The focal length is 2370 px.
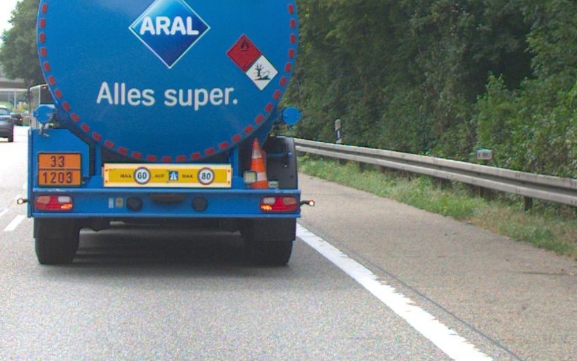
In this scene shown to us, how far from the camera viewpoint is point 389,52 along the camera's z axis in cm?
7807

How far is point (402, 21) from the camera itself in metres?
65.9

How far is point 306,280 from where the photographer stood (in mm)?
21127

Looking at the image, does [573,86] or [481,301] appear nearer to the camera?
[481,301]

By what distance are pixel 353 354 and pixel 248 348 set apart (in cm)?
71

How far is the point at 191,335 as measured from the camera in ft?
52.4

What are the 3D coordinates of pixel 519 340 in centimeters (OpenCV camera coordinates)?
(154, 106, 1597)

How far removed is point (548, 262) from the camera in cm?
2417

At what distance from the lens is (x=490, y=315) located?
17741 millimetres

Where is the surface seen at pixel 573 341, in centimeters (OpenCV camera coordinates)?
(189, 106, 1585)

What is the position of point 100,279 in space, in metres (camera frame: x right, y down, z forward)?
(-1.67, 0.87, 21.02)

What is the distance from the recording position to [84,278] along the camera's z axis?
20.9 metres

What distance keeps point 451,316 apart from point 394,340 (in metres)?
1.91

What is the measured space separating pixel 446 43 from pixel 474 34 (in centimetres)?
884

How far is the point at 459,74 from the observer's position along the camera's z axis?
5691 centimetres

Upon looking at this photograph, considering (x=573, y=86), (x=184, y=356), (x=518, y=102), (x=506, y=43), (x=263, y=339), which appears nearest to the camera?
(x=184, y=356)

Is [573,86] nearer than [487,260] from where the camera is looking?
No

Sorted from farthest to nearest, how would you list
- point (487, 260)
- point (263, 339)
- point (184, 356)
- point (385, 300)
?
point (487, 260) → point (385, 300) → point (263, 339) → point (184, 356)

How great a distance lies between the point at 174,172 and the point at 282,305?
88.0 inches

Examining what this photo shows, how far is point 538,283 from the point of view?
2095 cm

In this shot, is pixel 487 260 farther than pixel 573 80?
No

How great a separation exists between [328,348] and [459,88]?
4617 centimetres

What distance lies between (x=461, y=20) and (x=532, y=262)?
3091 cm
